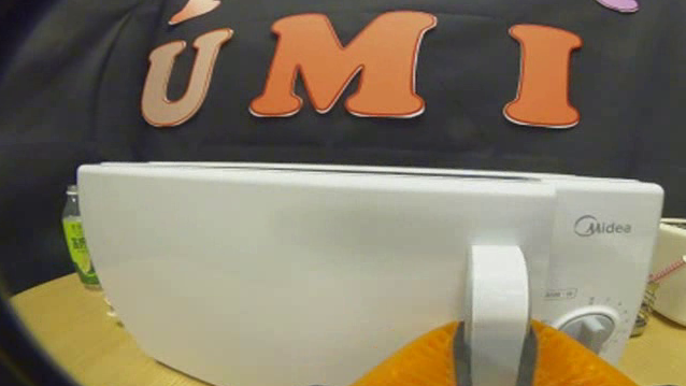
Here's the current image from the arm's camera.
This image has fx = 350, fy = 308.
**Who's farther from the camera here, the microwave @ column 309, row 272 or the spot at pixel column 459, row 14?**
spot at pixel column 459, row 14

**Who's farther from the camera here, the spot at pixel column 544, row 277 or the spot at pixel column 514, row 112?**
spot at pixel column 514, row 112

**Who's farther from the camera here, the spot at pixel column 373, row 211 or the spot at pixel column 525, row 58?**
spot at pixel column 525, row 58

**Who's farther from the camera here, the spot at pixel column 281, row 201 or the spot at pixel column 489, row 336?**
spot at pixel column 281, row 201

